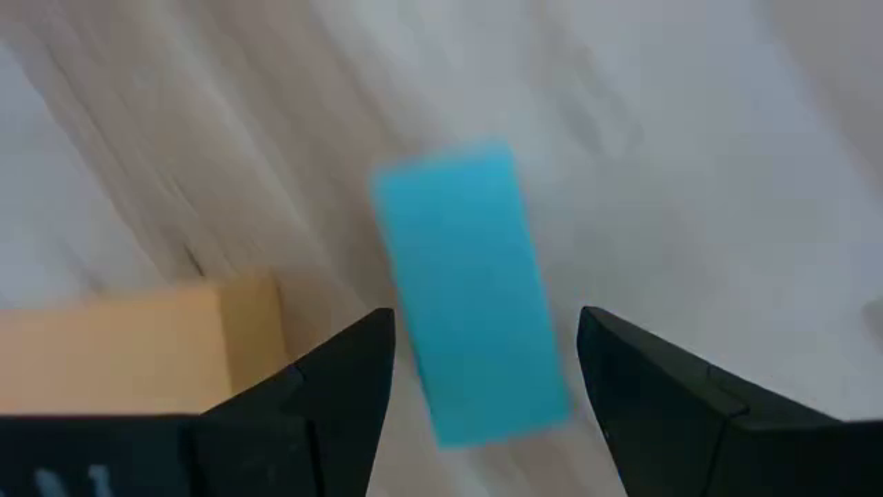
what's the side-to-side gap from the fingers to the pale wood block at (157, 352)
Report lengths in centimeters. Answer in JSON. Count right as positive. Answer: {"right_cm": -7.4}
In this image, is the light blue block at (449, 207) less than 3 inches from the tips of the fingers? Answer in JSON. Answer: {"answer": true}
